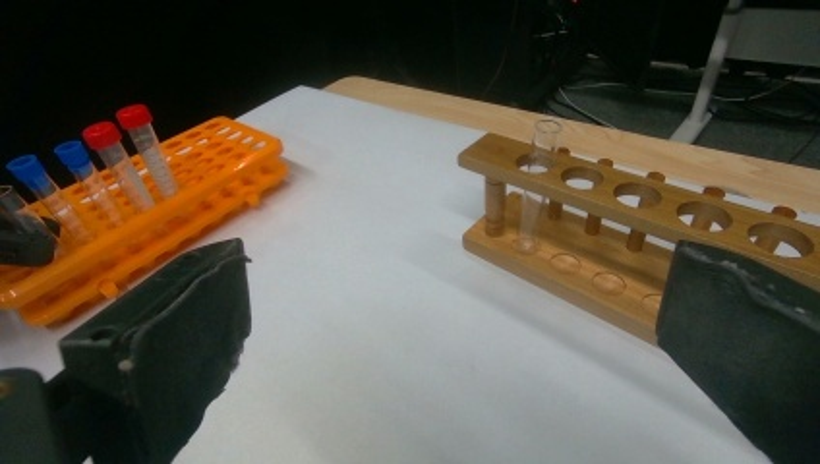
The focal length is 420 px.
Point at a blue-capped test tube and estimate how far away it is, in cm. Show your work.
Position in the image: (72, 153)
Edge pixels: (66, 144), (118, 223)
Apparent size = √((118 − 66)² + (223 − 144)²) = 95 px
True size ≈ 6.8 cm
Depth = focal length × true size ÷ apparent size = 420 × 6.8 ÷ 95 = 30.1 cm
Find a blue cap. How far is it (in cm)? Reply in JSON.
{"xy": [24, 167], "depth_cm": 27.3}
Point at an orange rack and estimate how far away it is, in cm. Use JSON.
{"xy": [227, 163], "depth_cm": 38.6}
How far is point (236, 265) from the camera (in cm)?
8.0
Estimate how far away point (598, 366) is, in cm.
23.9
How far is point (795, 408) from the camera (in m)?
0.062
